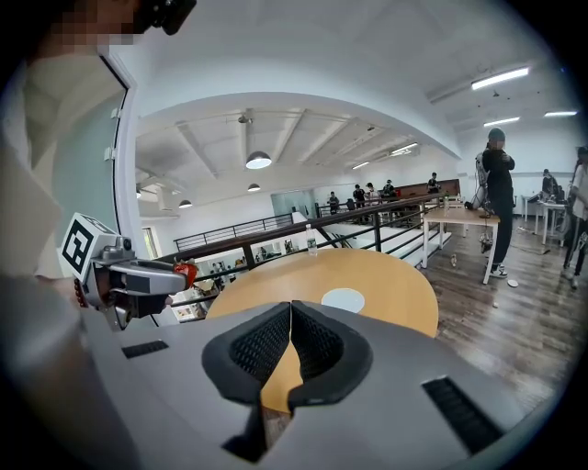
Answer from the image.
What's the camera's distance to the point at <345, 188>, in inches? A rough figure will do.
Roughly 266 inches.
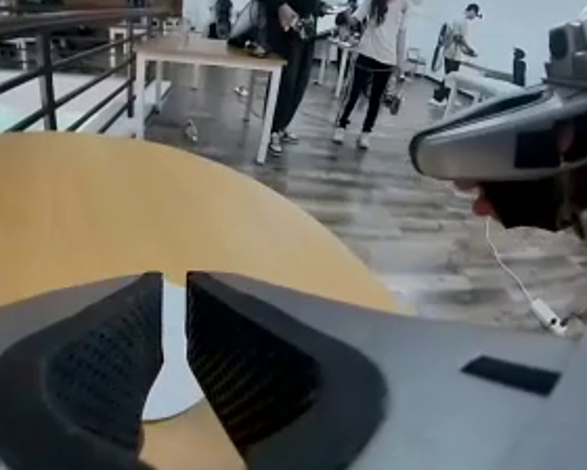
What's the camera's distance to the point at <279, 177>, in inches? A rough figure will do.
Roughly 84 inches.
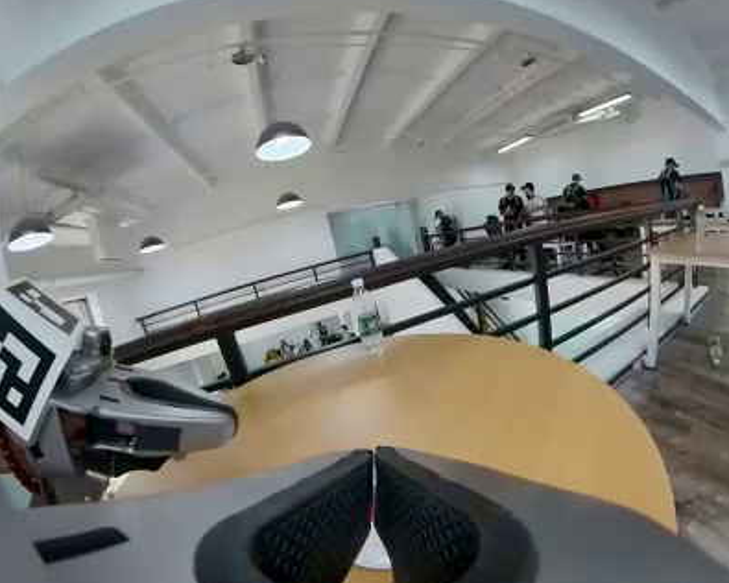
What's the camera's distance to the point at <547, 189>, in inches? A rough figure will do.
Roughly 204 inches.
